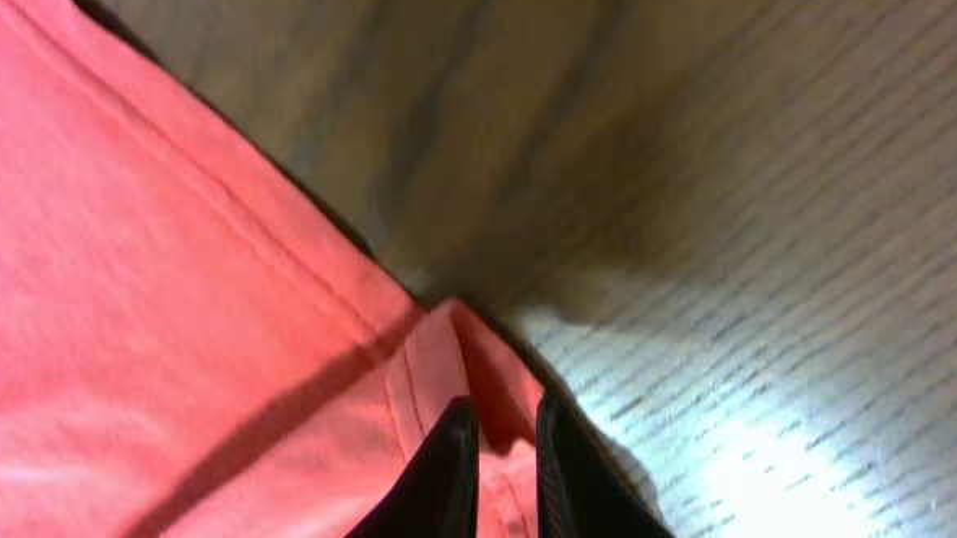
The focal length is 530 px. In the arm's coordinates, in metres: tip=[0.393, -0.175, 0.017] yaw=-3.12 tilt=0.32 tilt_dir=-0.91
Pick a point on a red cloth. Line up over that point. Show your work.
Red cloth: at (225, 374)
Spot straight below the gripper: (522, 385)
Gap right in the picture ≈ -0.077 m
Gap up in the picture ≈ -0.006 m (measured in the arm's xy plane; from this camera angle, the point appears above the landing spot)
Picture right, in the arm's axes = (cos(yaw), sin(yaw)) = (cos(-3.12), sin(-3.12)) = (-1.000, -0.022)
Picture up, in the arm's axes = (-sin(yaw), cos(yaw)) = (0.022, -1.000)
Move = gap right · picture right + gap up · picture up = -0.077 · (-1.000, -0.022) + (-0.006) · (0.022, -1.000) = (0.077, 0.008) m
Target = tip + move = (0.393, -0.175) + (0.077, 0.008) = (0.470, -0.167) m
Distance to move = √(0.077² + 0.008²) = 0.077 m
Lined up before the move (within 0.02 m)? 0.077 ≥ 0.02, so no
